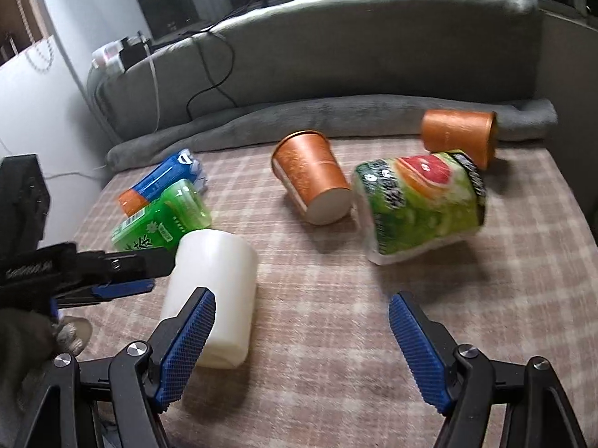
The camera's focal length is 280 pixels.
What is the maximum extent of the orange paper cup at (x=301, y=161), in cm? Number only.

10

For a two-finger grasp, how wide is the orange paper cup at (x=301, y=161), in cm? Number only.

5

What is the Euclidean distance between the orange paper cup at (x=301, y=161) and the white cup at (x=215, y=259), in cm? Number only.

12

